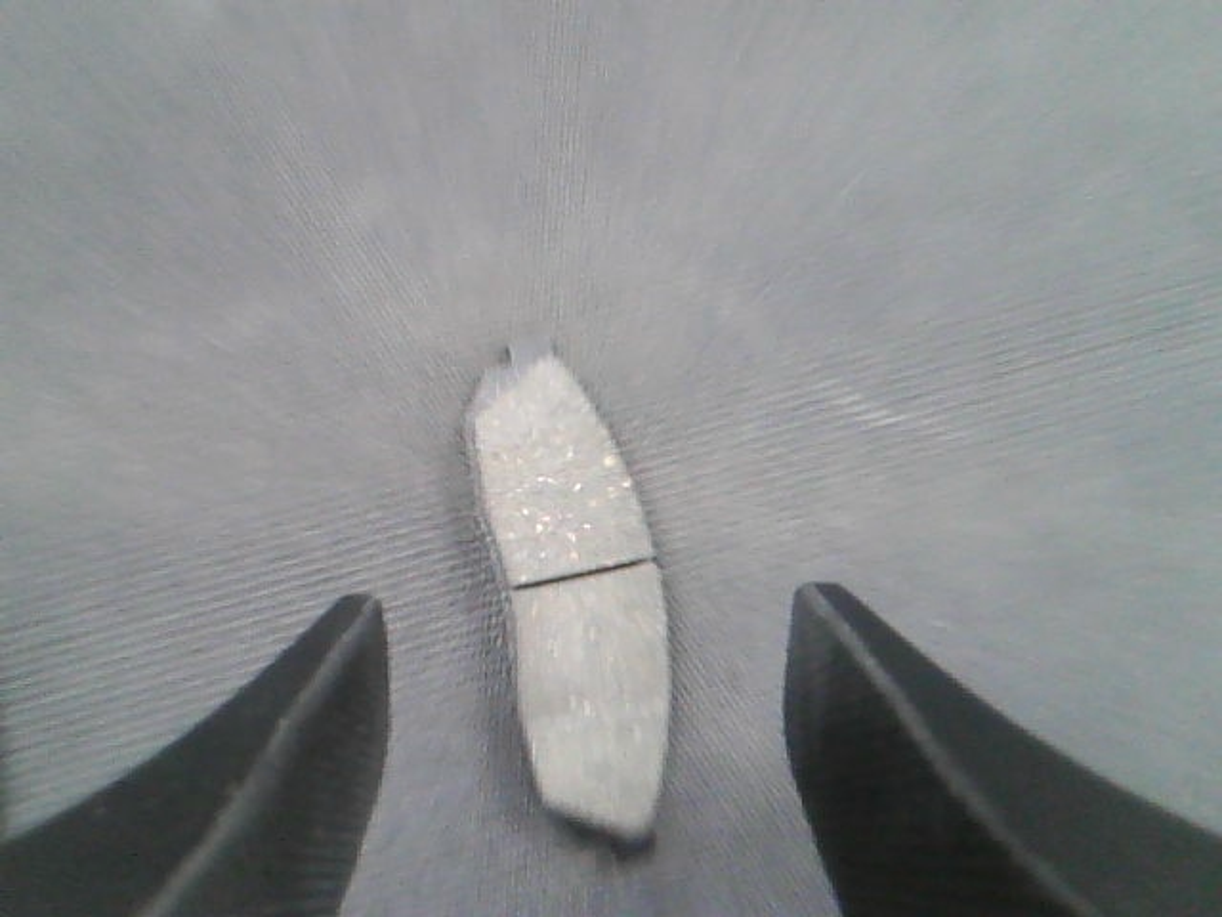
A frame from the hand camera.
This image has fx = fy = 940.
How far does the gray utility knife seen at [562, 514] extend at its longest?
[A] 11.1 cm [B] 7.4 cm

[A] 11.1 cm

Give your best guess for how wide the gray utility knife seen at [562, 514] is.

3.4 cm

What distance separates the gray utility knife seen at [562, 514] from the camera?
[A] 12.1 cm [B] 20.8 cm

[B] 20.8 cm

